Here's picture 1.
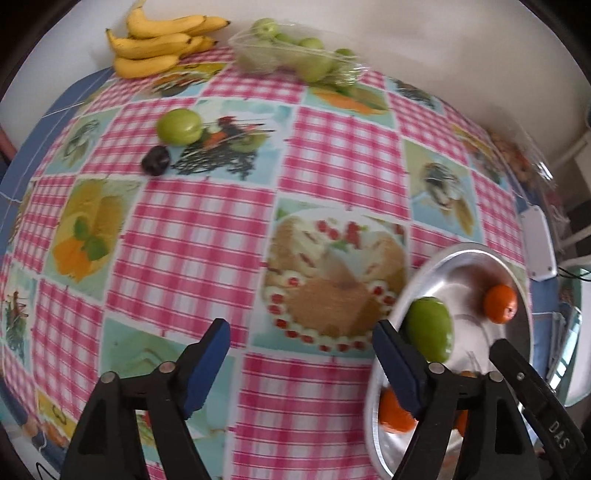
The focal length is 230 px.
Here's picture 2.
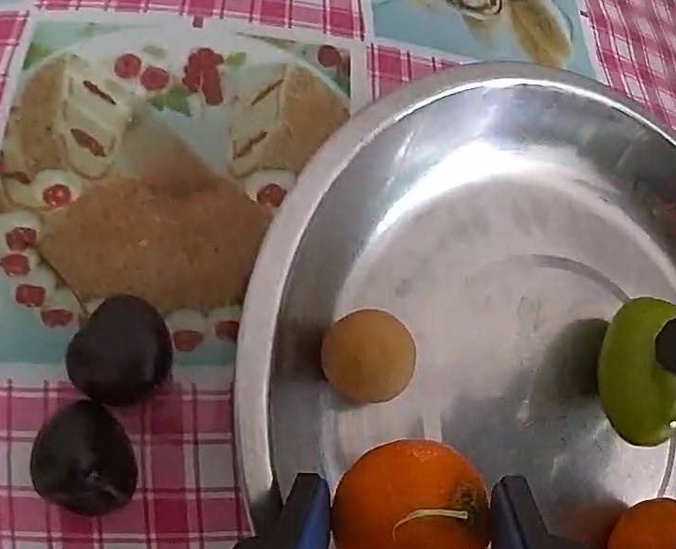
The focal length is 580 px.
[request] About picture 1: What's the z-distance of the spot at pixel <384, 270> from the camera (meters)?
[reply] 0.173 m or so.
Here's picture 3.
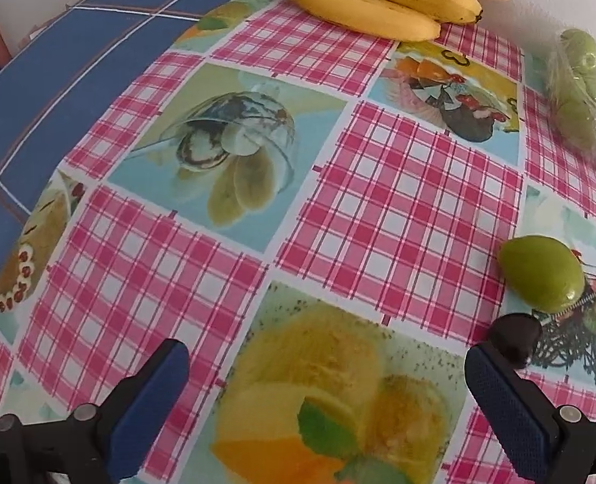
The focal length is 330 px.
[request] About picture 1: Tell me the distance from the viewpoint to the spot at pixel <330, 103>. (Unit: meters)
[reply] Close to 0.222 m.
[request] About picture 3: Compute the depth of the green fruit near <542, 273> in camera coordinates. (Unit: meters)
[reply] I'd say 0.132 m.
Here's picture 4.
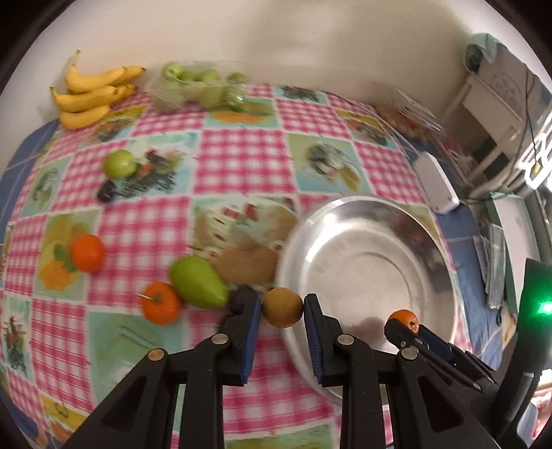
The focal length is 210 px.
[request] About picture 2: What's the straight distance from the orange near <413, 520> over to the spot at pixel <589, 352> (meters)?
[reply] Best guess: 0.120 m.
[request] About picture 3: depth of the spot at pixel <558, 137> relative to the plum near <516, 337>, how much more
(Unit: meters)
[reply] About 0.073 m.
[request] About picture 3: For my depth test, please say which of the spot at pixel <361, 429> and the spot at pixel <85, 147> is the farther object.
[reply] The farther one is the spot at pixel <85, 147>.
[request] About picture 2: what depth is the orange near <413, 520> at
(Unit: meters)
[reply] The camera is 0.107 m from the orange near <413, 520>.
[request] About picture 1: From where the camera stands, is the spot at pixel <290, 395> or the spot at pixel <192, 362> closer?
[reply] The spot at pixel <192, 362> is in front.
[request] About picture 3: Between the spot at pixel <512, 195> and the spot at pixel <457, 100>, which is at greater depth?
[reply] The spot at pixel <457, 100>, I'd say.
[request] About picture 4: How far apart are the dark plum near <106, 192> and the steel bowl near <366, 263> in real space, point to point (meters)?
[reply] Estimated: 0.321 m.
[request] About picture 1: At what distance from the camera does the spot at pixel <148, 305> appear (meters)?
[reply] The depth is 0.138 m.
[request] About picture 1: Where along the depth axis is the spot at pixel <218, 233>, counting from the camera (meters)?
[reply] It's 0.162 m away.
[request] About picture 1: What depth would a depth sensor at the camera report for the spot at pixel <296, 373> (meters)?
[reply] Looks like 0.142 m.
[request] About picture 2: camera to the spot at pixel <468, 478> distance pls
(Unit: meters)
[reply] About 0.115 m.
